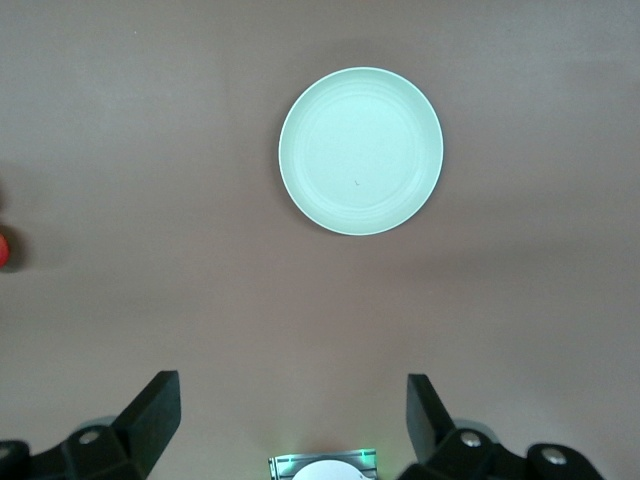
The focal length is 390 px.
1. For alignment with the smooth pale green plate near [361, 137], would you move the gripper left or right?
From what I can see, right.
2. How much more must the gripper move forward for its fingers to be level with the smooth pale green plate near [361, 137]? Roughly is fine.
40 cm more.
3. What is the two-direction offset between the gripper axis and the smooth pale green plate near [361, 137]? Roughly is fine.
You'd move 7 cm to the right and 16 cm up.
